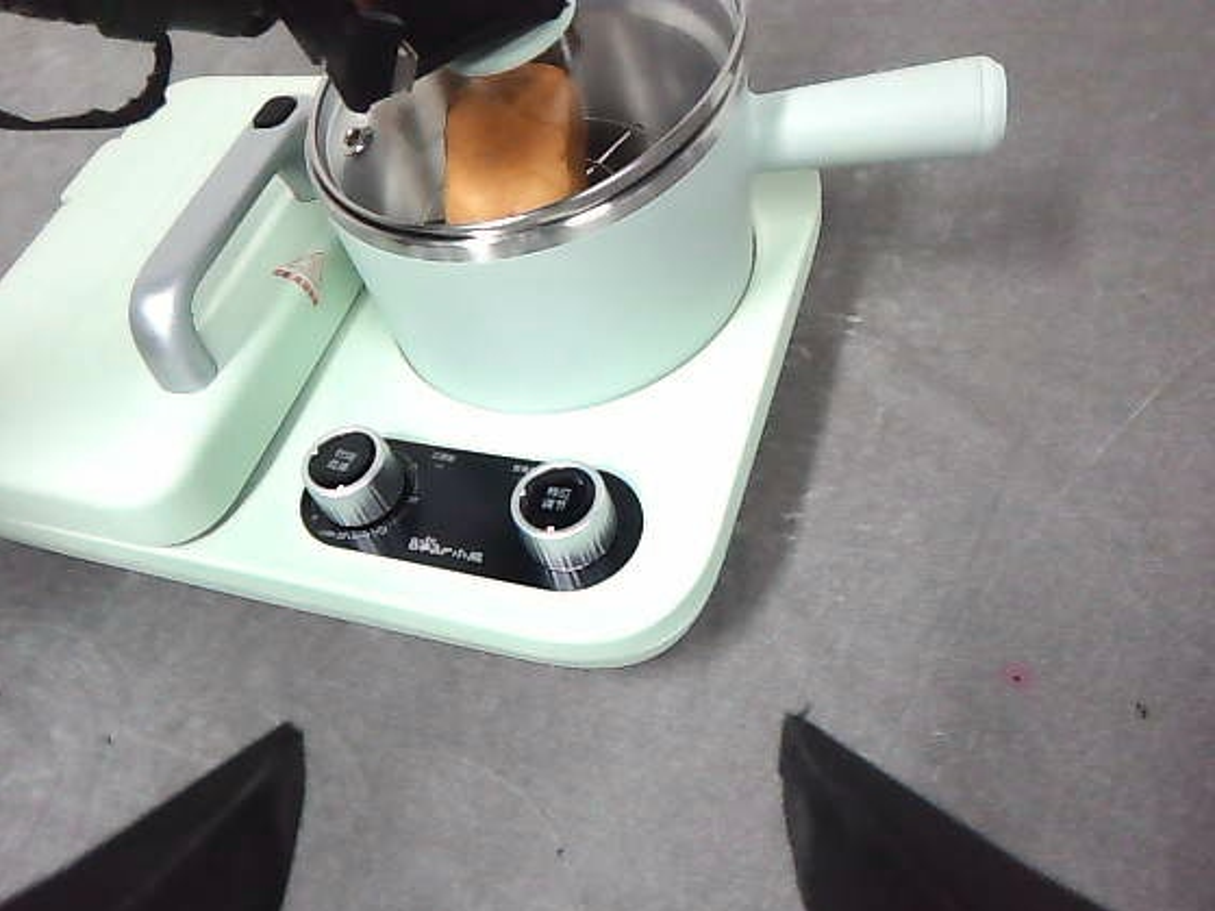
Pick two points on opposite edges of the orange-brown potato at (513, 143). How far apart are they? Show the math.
True size ≈ 5.1 cm
Edge pixels: (446, 143), (585, 143)
Size in the image = 585 − 446 = 139 px
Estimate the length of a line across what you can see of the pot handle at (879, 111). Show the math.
True size ≈ 2.8 cm
Edge pixels: (877, 75), (883, 160)
Size in the image = √((883 − 877)² + (160 − 75)²) = 85 px
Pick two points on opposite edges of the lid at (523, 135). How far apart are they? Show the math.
True size ≈ 14.4 cm
Edge pixels: (329, 202), (743, 61)
Size in the image = √((743 − 329)² + (202 − 61)²) = 437 px
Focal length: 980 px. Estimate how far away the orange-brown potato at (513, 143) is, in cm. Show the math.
Distance = focal length × true size ÷ size in the image = 980 × 5.1 ÷ 139 = 36.0 cm
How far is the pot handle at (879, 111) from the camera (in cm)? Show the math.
Distance = focal length × true size ÷ size in the image = 980 × 2.8 ÷ 85 = 32.3 cm
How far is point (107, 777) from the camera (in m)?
0.394
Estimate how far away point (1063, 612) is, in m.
0.340
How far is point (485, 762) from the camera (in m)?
0.359
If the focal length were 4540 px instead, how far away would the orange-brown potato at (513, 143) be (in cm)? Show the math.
Distance = focal length × true size ÷ size in the image = 4540 × 5.1 ÷ 139 = 166.6 cm
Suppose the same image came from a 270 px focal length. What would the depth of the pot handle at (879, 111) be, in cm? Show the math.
Distance = focal length × true size ÷ size in the image = 270 × 2.8 ÷ 85 = 8.9 cm
